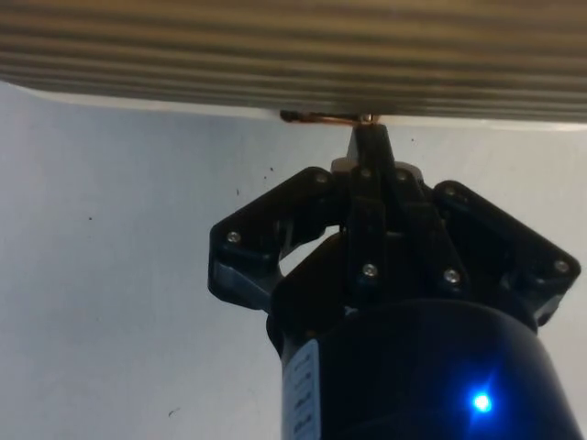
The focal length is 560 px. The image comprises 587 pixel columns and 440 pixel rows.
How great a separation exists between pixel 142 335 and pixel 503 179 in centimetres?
32.7

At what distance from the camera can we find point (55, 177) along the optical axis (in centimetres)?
41.1

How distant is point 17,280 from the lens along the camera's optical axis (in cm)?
45.7

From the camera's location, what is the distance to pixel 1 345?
1.613ft

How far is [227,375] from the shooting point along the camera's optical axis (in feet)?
1.708

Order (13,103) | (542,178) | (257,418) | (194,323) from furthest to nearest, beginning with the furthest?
(257,418) → (194,323) → (542,178) → (13,103)

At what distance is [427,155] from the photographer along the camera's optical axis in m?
0.411

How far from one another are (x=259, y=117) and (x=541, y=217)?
0.236 meters

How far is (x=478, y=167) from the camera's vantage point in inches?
16.45

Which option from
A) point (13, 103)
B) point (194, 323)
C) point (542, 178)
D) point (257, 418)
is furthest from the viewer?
point (257, 418)

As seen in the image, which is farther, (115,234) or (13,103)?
(115,234)

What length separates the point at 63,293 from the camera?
46.5 cm

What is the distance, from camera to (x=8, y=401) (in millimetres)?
528

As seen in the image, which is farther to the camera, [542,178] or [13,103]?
[542,178]

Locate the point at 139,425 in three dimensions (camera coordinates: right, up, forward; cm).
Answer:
(-15.2, -19.2, 55.1)

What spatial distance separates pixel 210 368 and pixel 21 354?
166 millimetres

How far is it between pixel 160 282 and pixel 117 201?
0.080m

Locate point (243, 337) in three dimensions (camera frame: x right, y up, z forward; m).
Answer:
(-0.046, -0.096, 0.497)

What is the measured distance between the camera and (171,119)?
0.391 metres

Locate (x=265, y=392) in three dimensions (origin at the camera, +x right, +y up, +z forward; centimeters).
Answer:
(-2.8, -15.5, 53.3)

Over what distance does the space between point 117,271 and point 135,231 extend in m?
0.043

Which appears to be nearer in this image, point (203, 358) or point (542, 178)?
point (542, 178)

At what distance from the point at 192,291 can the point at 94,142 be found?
0.146 meters
